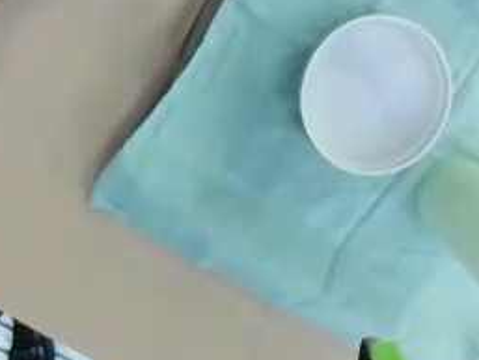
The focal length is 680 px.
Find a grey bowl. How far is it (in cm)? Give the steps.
Location: (375, 96)
Edge pixels: (377, 15), (377, 176)
Apparent span = 176 − 15 = 161 px
True span ≈ 11.4 cm
Distance = focal length × true span ÷ apparent span = 680 × 11.4 ÷ 161 = 48.1 cm
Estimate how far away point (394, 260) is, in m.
0.544
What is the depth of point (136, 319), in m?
0.559
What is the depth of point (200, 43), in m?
0.466
